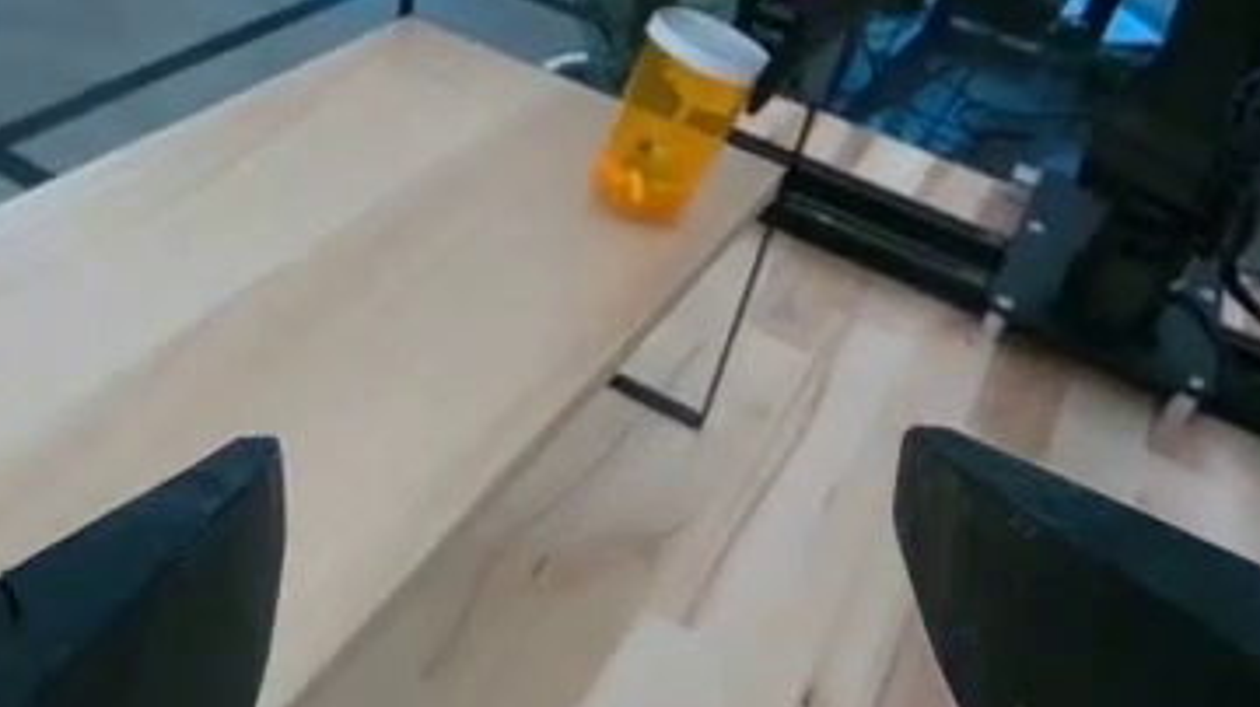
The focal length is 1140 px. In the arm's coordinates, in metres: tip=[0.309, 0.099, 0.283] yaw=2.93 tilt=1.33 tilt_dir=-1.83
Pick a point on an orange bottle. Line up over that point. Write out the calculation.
Orange bottle: at (677, 117)
Spot straight below the gripper: below the picture
Error right in the picture ≈ 0.072 m
Error up in the picture ≈ 0.282 m
Picture right, in the arm's axes = (cos(yaw), sin(yaw)) = (cos(2.93), sin(2.93)) = (-0.978, 0.210)
Picture up, in the arm's axes = (-sin(yaw), cos(yaw)) = (-0.210, -0.978)
Move = error right × picture right + error up × picture up = 0.072 × (-0.978, 0.210) + 0.282 × (-0.210, -0.978) = (-0.130, -0.261) m
Target = tip + move = (0.309, 0.099) + (-0.130, -0.261) = (0.179, -0.162) m
Distance to move = √((-0.130)² + (-0.261)²) = 0.292 m
Lined up already (within 0.02 m)? 0.292 ≥ 0.02, so no
